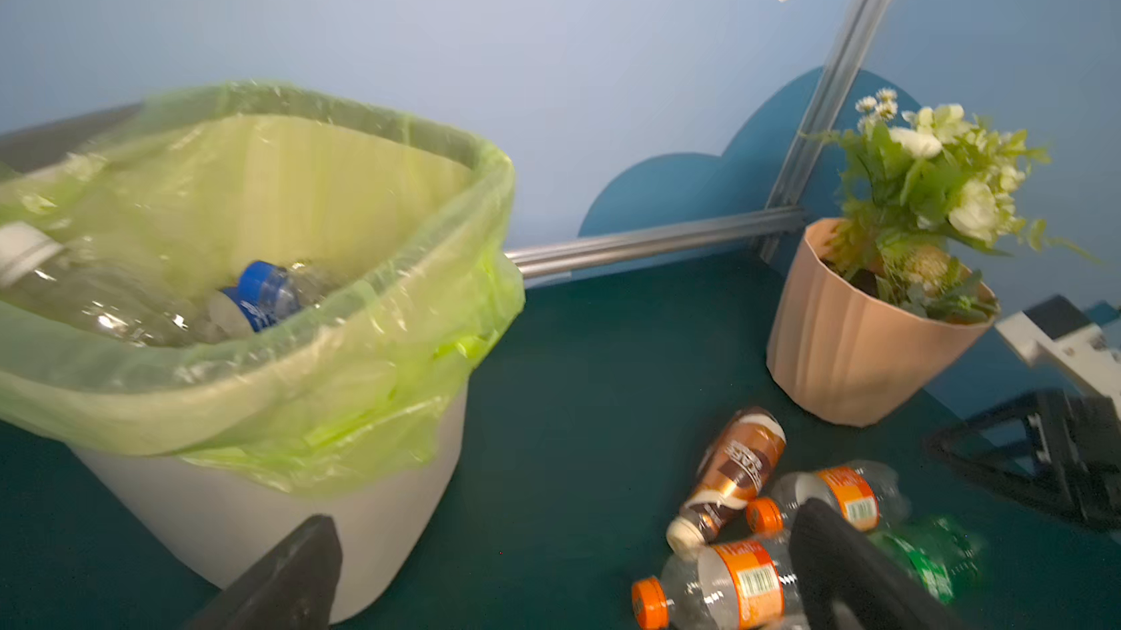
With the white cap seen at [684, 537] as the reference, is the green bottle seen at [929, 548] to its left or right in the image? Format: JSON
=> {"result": "right"}
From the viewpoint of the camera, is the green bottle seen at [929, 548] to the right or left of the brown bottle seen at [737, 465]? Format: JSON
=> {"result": "right"}
